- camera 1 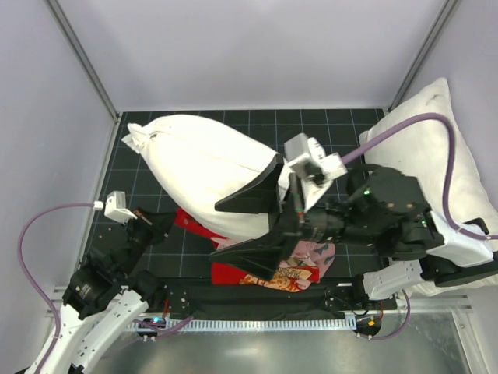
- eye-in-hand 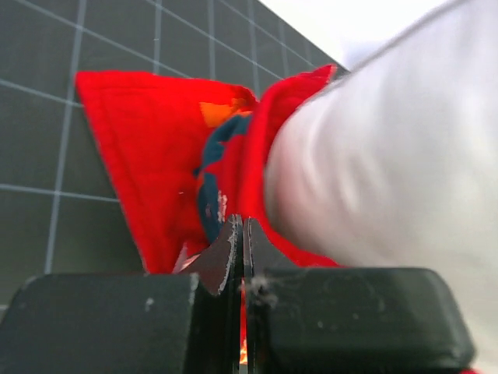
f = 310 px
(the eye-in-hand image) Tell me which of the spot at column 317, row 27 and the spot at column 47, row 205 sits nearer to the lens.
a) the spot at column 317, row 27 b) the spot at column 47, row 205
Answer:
b
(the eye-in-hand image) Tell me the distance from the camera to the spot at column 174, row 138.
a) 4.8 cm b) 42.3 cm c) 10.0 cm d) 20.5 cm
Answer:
b
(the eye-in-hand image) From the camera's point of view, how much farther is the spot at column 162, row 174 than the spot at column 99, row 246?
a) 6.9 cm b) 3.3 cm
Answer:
a
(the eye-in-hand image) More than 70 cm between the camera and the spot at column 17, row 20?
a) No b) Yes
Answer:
a
